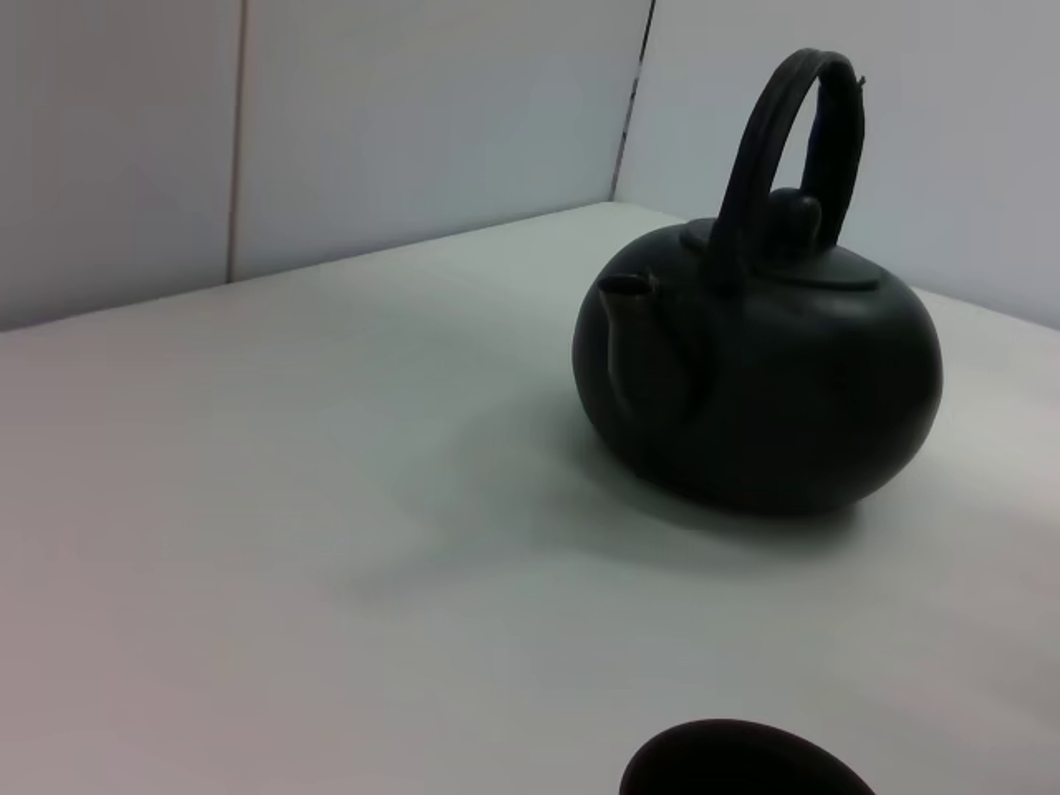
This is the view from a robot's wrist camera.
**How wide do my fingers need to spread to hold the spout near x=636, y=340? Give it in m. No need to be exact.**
Close to 0.02 m.

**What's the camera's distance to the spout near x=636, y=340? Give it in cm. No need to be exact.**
Approximately 30 cm.

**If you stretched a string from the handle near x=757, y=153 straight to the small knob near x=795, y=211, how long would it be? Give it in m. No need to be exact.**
Straight line: 0.04 m.

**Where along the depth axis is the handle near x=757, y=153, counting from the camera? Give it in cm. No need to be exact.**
I'd estimate 32 cm.

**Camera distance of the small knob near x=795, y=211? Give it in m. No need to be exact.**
Roughly 0.35 m from the viewpoint.

